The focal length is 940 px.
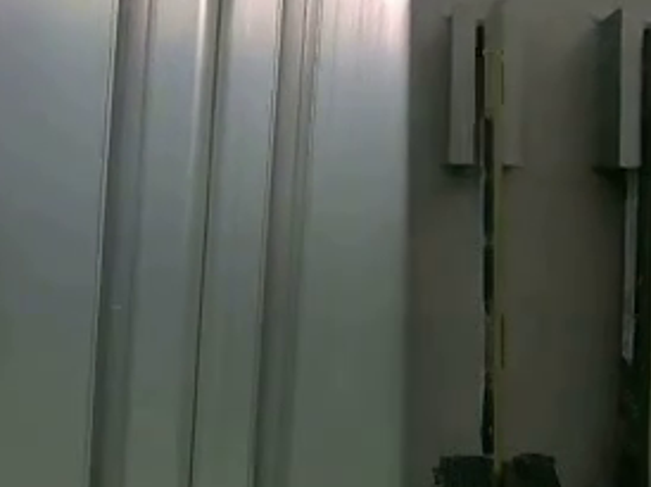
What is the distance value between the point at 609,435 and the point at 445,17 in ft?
0.350

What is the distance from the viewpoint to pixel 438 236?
22.2 cm

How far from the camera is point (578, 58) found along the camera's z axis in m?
0.215

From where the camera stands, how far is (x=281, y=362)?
233 millimetres

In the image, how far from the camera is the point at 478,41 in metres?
0.207

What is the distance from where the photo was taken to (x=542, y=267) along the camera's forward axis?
21.9 centimetres

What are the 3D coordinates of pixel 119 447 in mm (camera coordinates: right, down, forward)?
(-49, 49, 238)

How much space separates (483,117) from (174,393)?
3.95 inches

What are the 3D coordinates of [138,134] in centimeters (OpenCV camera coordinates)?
(-4.5, -2.7, 23.3)

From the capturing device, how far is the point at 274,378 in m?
0.234

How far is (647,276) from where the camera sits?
0.196m

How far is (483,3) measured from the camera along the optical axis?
21.7cm

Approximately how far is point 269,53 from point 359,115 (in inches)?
1.05

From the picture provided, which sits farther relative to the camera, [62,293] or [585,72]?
[62,293]

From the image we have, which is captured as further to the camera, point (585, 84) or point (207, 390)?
point (207, 390)

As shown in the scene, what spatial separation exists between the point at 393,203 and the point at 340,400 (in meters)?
0.049

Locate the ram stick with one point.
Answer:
(493,283)
